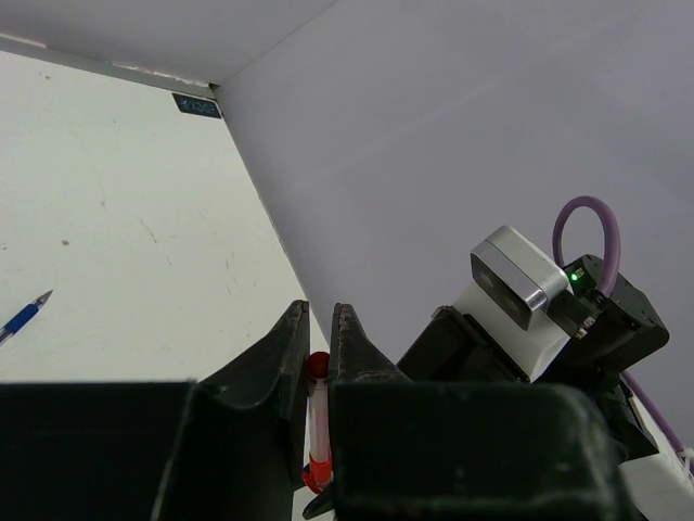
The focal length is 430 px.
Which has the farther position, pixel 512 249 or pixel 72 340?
pixel 72 340

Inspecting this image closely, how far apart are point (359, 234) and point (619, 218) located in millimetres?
416

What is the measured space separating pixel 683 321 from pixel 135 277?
0.765 meters

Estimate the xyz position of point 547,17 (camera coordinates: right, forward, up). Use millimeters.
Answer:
(306, 619, 362)

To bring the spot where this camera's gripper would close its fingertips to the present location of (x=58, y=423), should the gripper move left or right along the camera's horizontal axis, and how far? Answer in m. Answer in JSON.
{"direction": "left", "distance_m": 0.016}

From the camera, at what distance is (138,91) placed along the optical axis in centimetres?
60.5

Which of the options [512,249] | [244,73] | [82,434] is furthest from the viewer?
[244,73]

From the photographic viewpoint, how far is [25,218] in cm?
40.1

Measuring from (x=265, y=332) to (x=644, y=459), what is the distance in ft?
1.572

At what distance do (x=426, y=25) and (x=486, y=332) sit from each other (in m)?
0.618

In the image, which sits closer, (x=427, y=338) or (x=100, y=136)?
(x=427, y=338)

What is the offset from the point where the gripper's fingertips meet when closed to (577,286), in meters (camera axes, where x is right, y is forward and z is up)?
(0.124, 0.061, 0.006)

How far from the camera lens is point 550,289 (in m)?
0.191

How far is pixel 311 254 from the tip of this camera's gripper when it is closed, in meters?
0.688

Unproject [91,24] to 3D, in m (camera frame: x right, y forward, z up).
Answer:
(-0.305, 0.519, 0.296)

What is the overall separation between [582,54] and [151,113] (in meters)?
0.631

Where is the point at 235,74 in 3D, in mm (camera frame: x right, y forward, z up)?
(-196, 805, 361)

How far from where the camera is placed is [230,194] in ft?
2.316

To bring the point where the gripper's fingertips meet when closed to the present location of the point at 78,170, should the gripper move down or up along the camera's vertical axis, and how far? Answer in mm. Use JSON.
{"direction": "up", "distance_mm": 121}

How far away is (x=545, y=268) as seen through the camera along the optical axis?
19.5 cm

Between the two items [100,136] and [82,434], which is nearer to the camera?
[82,434]

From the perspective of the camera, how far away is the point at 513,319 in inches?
8.76

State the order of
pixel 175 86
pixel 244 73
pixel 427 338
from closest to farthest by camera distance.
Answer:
pixel 427 338 → pixel 175 86 → pixel 244 73

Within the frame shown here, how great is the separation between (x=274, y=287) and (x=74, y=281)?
0.337 meters

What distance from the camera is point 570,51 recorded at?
61.5cm

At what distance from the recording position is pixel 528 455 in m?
0.031

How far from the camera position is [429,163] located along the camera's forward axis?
28.45 inches
